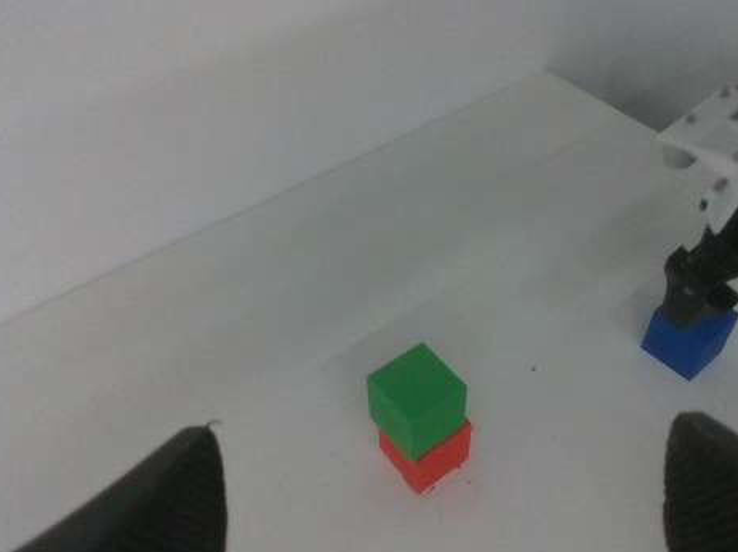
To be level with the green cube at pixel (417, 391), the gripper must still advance 333 mm.
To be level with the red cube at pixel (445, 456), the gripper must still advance 359 mm.
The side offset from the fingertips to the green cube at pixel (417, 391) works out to 5 mm to the left.
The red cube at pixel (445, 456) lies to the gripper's right.
